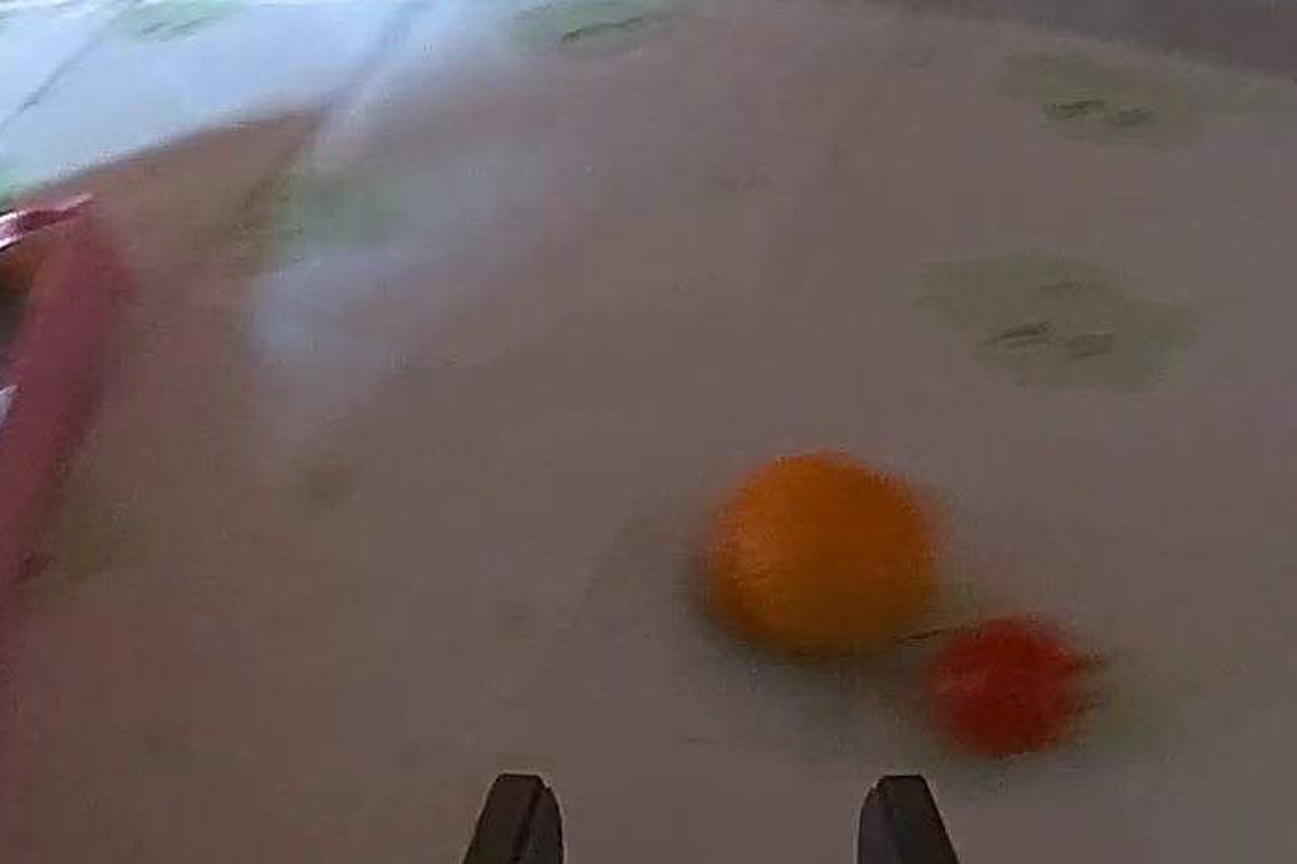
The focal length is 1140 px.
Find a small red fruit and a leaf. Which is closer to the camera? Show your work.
Small red fruit: pixel (1006, 680), depth ≈ 19.6 cm
Leaf: pixel (1063, 323), depth ≈ 26.4 cm
Compare the depths: 19.6 < 26.4
Answer: small red fruit
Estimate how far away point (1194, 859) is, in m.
0.190
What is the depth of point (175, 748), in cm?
22.5
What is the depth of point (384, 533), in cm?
25.1
